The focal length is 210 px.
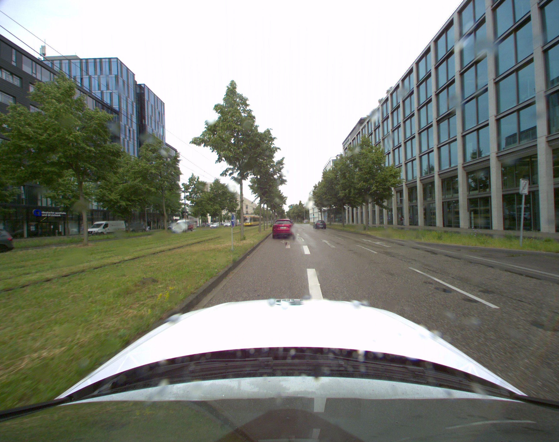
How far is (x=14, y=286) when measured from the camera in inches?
202

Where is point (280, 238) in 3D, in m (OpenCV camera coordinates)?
(-0.29, 1.57, 17.56)

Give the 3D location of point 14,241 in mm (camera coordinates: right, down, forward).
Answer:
(-16216, 1290, 12622)

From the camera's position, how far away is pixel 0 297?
4292 millimetres

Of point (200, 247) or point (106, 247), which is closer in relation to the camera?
point (200, 247)

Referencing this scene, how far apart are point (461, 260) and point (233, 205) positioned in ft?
158

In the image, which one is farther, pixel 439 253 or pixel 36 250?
pixel 36 250

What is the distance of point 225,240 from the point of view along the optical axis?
1556cm

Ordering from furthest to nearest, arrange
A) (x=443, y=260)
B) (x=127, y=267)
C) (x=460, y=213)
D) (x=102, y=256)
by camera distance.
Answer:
(x=460, y=213) > (x=102, y=256) > (x=443, y=260) > (x=127, y=267)

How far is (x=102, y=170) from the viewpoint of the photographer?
50.0 feet

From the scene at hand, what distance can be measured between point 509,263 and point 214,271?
361 inches

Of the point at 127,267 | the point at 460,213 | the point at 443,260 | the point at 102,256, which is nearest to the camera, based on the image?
the point at 127,267

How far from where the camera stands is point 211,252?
939 centimetres

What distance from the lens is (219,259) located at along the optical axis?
293 inches

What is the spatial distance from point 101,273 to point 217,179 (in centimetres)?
3993

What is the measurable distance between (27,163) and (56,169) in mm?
1655

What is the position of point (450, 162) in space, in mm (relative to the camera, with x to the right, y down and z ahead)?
(20421, -6911, 25623)

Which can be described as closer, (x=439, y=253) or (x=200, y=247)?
(x=439, y=253)

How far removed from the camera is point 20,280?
554cm

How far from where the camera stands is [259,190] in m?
24.0

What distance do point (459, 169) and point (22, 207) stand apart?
59325 mm

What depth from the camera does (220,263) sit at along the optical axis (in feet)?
22.0

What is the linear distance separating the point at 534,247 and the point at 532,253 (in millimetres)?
1241
